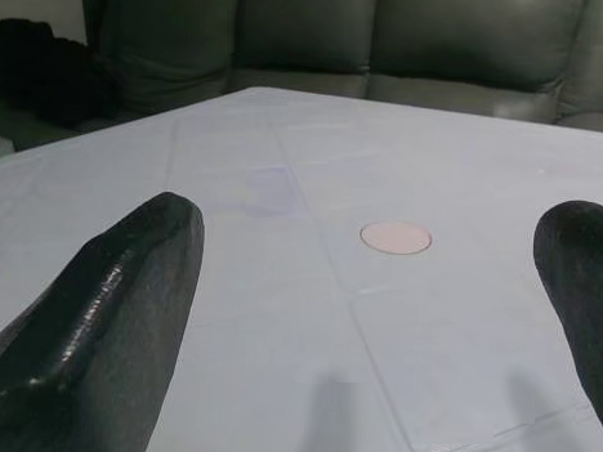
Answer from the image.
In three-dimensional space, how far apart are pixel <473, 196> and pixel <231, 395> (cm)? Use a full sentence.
The vector from pixel <473, 196> to pixel <231, 395> has a length of 29 cm.

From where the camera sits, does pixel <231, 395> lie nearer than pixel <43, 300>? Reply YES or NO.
NO.

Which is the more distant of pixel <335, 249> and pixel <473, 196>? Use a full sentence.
As for pixel <335, 249> and pixel <473, 196>, the farther away is pixel <473, 196>.

